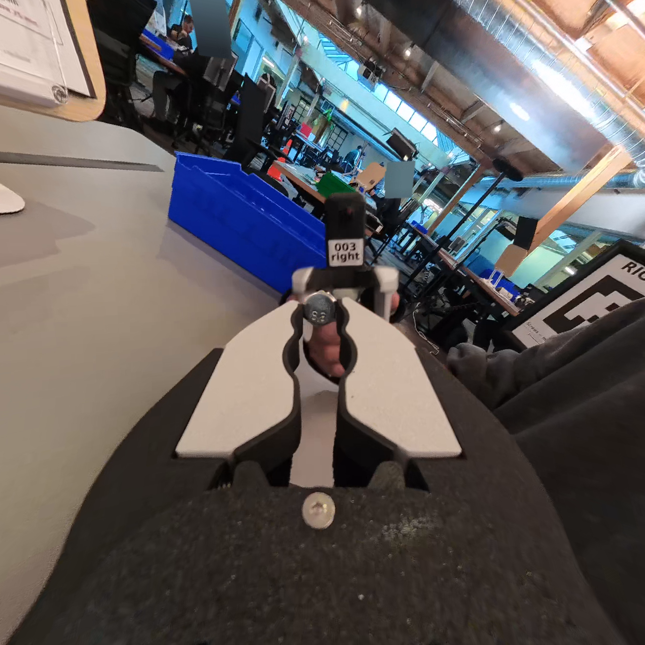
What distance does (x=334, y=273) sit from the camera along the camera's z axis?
26.7 cm

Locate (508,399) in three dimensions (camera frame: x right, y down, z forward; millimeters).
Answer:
(273, 113, 396)

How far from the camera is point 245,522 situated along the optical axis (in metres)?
0.047

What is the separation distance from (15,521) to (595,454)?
0.431 m

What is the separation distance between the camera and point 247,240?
0.435m

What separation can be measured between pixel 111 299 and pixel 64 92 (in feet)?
0.594

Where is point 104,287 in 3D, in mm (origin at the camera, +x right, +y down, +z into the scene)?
(-223, -36, 277)

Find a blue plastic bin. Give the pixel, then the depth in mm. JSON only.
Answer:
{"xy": [241, 223], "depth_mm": 422}

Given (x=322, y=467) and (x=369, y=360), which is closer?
(x=369, y=360)

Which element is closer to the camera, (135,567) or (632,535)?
(135,567)

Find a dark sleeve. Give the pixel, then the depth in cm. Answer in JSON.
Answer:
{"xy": [558, 384], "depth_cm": 33.5}

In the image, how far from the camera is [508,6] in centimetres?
250.7

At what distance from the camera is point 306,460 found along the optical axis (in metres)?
0.259

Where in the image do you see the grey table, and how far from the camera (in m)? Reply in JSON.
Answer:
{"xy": [87, 314], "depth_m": 0.245}

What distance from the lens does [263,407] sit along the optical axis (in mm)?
73

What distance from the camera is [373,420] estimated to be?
7.0cm

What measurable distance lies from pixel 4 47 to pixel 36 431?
0.288m

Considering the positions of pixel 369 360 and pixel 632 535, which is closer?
pixel 369 360

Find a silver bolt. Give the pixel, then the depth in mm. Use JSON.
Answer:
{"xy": [319, 310], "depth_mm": 133}

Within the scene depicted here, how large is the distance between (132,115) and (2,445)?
3.652 m

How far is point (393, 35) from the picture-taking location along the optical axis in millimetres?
4558
